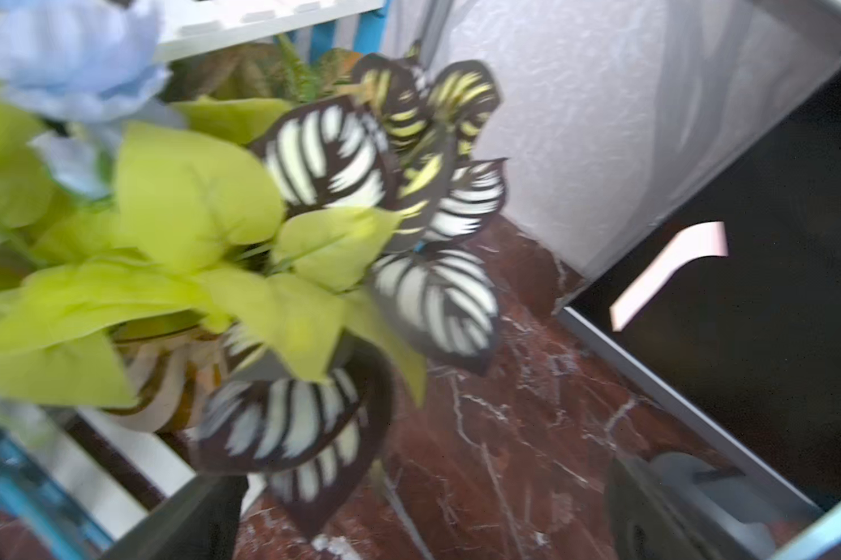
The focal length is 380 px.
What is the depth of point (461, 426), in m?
0.40
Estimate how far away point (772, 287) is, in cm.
19.8
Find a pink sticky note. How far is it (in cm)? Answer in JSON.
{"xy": [700, 241], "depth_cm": 20.6}
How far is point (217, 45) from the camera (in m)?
0.17
